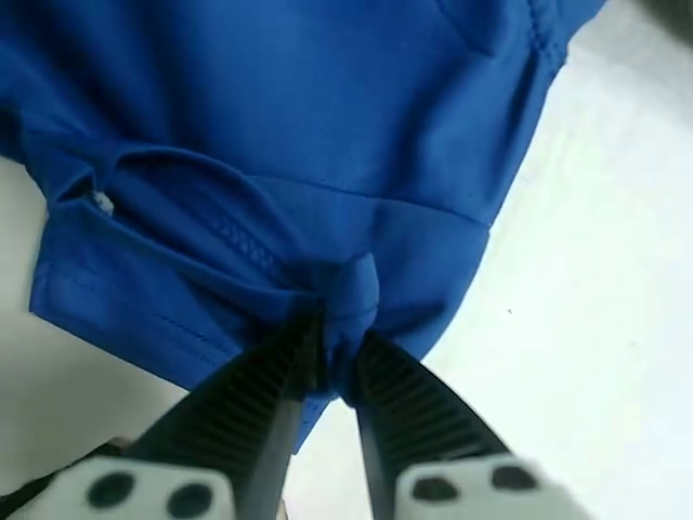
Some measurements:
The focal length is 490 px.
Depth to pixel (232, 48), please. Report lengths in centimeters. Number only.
15.2

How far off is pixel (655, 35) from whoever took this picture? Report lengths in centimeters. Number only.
17.7

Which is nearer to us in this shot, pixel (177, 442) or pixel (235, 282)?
pixel (177, 442)

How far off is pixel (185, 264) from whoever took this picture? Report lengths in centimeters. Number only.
16.0

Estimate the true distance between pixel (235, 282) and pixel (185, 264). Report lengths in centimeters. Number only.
1.7

